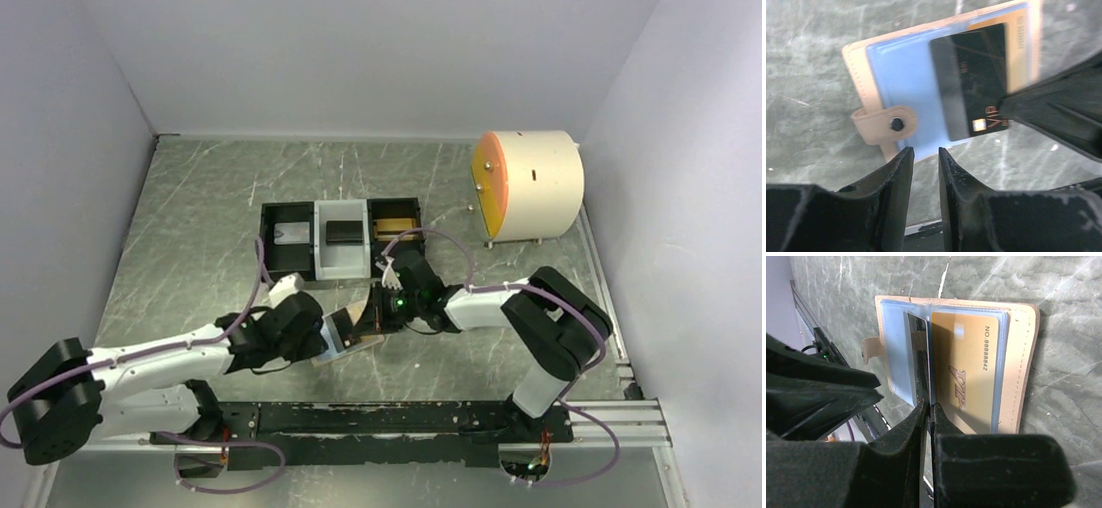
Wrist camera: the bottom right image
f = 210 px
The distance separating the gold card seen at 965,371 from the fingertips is 3.6 centimetres.
